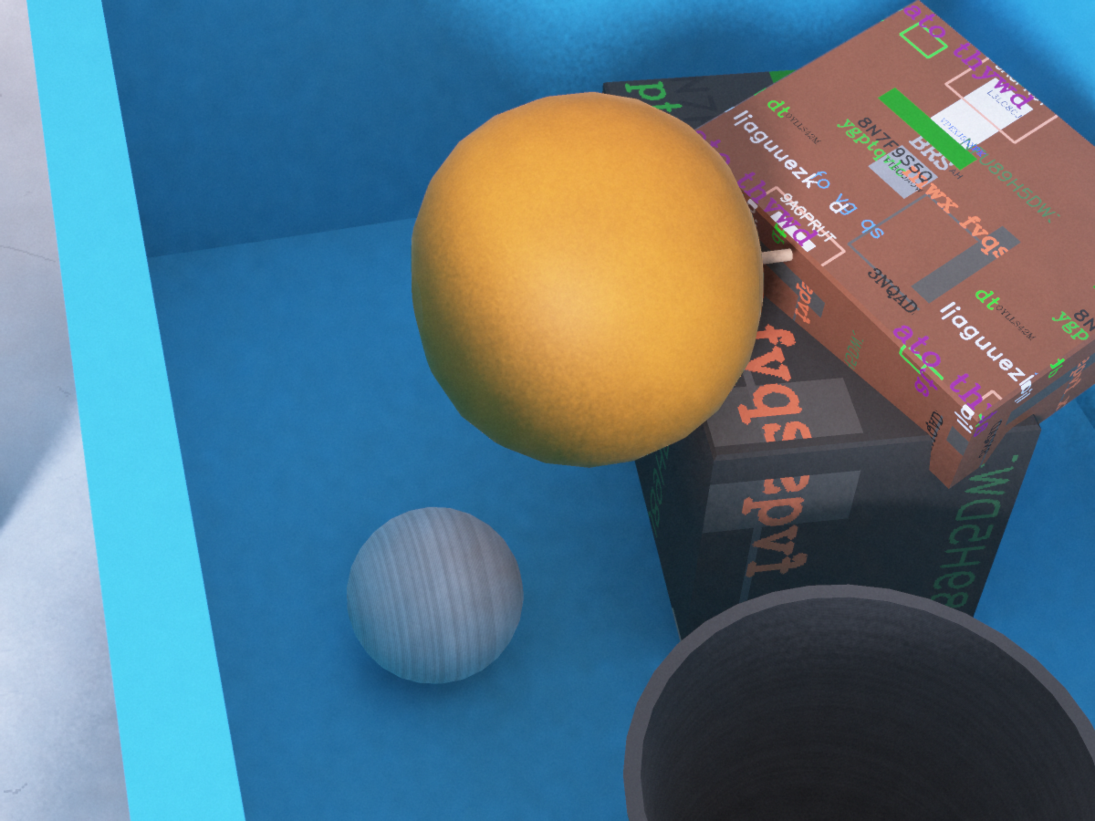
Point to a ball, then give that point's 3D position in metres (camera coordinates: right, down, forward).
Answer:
[434,595], at (-0.024, 0.040, 0.378)

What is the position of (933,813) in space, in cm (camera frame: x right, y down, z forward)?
(7.8, 8.1, 35.3)

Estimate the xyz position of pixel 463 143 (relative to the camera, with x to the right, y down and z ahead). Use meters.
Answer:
(-0.017, -0.052, 0.345)

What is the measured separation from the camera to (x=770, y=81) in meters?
0.447

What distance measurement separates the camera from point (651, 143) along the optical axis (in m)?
0.331

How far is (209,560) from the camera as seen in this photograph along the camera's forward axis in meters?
0.427

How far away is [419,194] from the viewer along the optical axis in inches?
20.05

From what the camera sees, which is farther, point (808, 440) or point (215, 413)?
point (215, 413)

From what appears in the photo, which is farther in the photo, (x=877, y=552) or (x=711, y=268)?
(x=877, y=552)

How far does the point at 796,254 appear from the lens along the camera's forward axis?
1.222 ft

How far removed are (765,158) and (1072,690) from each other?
0.475 ft

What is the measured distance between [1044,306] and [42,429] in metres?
0.254

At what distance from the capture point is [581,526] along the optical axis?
43.9 cm

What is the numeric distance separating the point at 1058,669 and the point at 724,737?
0.365 feet

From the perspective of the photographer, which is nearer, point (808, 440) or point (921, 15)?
point (808, 440)

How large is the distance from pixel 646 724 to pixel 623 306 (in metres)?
0.075

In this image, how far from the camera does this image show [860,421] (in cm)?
36.8

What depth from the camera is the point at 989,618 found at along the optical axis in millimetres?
424
